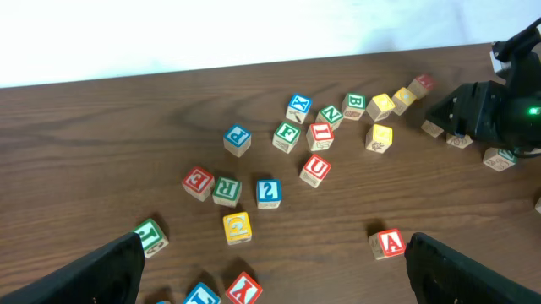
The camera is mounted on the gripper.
Which way should the camera pan to push the yellow block @ column 382, row 132 out of the frame as quickly as possible: left or right?
left
If someone pokes the left side of the blue-edged block @ column 199, row 291 from the camera's perspective, does it slide farther or closer with respect to the yellow block @ column 382, row 132?
closer
In top-left-origin pixel coordinates, would checking whether the y of the red-edged block @ column 198, row 182 exceeds the y of the blue-edged block @ column 199, row 291 return true?
no
A scan reads the image's pixels row by row starting from the top. Which does it reach first, the yellow block @ column 382, row 132 or the red-edged block @ column 198, row 182?
the yellow block
